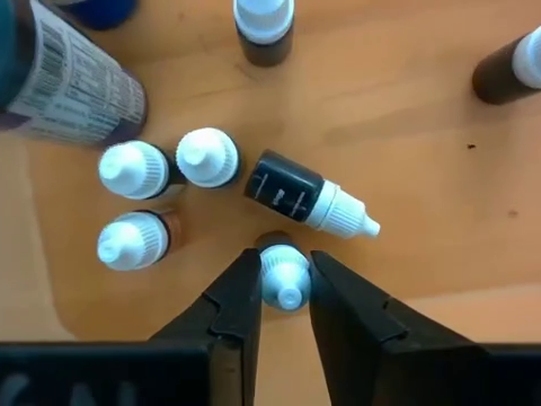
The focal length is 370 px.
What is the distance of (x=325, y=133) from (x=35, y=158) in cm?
11.5

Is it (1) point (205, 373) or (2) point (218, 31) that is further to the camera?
(2) point (218, 31)

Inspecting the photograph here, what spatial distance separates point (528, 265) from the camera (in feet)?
0.465

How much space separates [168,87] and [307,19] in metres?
0.058

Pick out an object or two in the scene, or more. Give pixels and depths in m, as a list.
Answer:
- tray (80,265): 0.143 m

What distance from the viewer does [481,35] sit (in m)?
0.137

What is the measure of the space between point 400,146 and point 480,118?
0.102 feet

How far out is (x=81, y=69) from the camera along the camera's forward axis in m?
0.089

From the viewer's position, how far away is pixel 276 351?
14.5 centimetres

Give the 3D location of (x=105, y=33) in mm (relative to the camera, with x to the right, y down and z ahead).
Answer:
(-64, -65, 138)

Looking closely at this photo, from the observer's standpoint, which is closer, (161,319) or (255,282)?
(255,282)

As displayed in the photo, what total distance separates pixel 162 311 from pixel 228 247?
0.037 meters

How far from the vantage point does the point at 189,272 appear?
14.3cm

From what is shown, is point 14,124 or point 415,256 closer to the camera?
point 14,124

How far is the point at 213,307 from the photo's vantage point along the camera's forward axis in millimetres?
69

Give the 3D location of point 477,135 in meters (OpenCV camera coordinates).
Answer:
(0.077, -0.025, 0.139)

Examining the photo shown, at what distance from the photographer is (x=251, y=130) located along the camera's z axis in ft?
0.458

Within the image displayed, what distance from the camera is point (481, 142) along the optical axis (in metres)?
0.139
